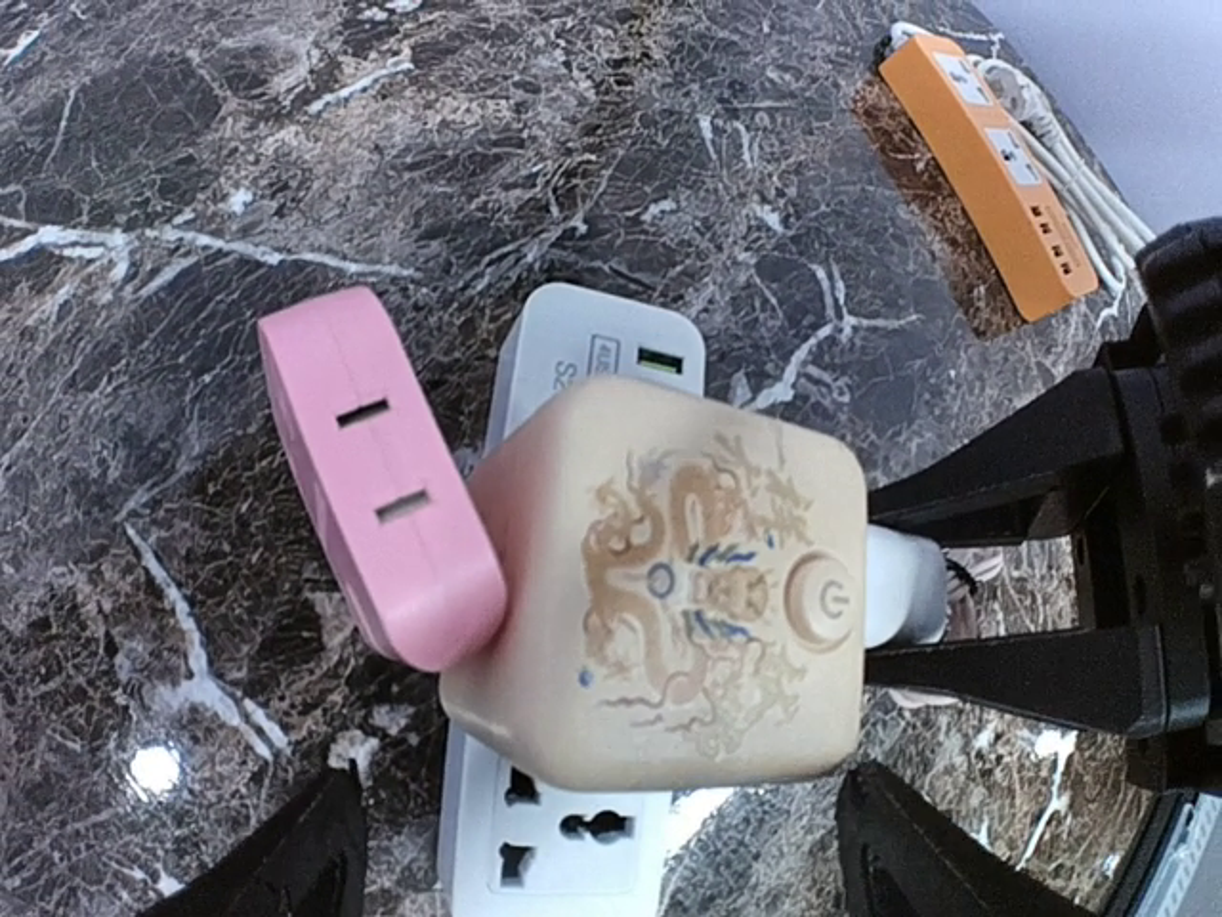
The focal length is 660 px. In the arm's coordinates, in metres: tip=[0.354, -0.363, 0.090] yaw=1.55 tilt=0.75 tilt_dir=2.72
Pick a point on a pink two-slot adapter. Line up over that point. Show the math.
Pink two-slot adapter: pixel (379, 482)
Where the gripper would land: (512, 739)
Error right in the image ≈ -0.036 m
Error up in the image ≈ 0.045 m
Image right, in the arm's axes = (cos(yaw), sin(yaw)) = (cos(1.55), sin(1.55)) = (0.021, 1.000)
Image up, in the arm's axes = (-sin(yaw), cos(yaw)) = (-1.000, 0.021)
Move = error right * image right + error up * image up = -0.036 * (0.021, 1.000) + 0.045 * (-1.000, 0.021) = (-0.046, -0.035) m
Goal = tip + move = (0.354, -0.363) + (-0.046, -0.035) = (0.308, -0.398) m
Distance to move = sqrt((-0.046)^2 + (-0.035)^2) = 0.058 m
Lined up before moving (within 0.02 m)? 0.058 >= 0.02, so no
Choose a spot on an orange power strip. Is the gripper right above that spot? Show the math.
Orange power strip: pixel (1016, 211)
Where the gripper would land: (512, 739)
Error right in the image ≈ 0.226 m
Error up in the image ≈ 0.205 m
Image right, in the arm's axes = (cos(yaw), sin(yaw)) = (cos(1.55), sin(1.55)) = (0.021, 1.000)
Image up, in the arm's axes = (-sin(yaw), cos(yaw)) = (-1.000, 0.021)
Move = error right * image right + error up * image up = 0.226 * (0.021, 1.000) + 0.205 * (-1.000, 0.021) = (-0.200, 0.230) m
Goal = tip + move = (0.354, -0.363) + (-0.200, 0.230) = (0.154, -0.133) m
Distance to move = sqrt((-0.200)^2 + 0.230^2) = 0.305 m
Lined up (within 0.02 m)? 0.305 >= 0.02, so no
